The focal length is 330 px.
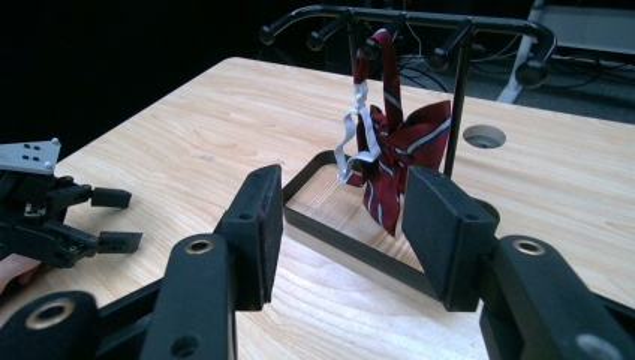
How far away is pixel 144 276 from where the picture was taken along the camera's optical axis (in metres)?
0.332

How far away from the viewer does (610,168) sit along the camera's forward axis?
1.121 feet

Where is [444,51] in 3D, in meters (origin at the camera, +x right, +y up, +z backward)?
(0.070, 0.070, -0.179)

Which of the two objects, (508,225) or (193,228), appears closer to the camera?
(508,225)

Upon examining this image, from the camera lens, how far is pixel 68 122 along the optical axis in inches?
36.67

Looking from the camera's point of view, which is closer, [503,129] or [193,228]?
[193,228]

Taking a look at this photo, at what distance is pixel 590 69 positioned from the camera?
1571 mm

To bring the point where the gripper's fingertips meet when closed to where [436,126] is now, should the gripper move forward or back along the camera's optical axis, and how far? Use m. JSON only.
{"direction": "forward", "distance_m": 0.095}

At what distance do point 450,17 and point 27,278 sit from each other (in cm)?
46.6

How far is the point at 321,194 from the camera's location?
0.363 metres

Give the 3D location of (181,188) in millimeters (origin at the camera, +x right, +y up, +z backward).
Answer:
(-175, -11, -422)

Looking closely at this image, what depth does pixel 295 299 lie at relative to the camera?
0.290 meters

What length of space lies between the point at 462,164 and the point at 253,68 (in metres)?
0.452

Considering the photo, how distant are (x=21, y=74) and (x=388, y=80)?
1011 millimetres

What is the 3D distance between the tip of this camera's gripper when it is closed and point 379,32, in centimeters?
14.5

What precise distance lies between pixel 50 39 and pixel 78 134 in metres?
0.259

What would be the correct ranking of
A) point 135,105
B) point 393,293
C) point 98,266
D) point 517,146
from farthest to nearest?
1. point 135,105
2. point 517,146
3. point 98,266
4. point 393,293

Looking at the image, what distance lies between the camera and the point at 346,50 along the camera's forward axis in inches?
65.56

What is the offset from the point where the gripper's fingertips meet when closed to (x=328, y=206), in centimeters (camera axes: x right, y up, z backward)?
(0.4, -2.2, -23.6)

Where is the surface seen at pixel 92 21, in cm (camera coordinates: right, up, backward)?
(-64.4, 45.2, -92.5)

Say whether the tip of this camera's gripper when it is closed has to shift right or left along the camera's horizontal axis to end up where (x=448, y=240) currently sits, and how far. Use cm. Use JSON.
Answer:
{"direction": "right", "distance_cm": 2.3}

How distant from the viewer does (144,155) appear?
19.29 inches

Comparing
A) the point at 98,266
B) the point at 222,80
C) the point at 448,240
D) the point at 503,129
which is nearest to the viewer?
the point at 448,240

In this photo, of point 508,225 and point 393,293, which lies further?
point 508,225

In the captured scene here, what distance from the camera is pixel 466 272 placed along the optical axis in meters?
0.077

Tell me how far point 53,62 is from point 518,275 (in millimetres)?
1148

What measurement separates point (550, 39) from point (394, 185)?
5.84 inches
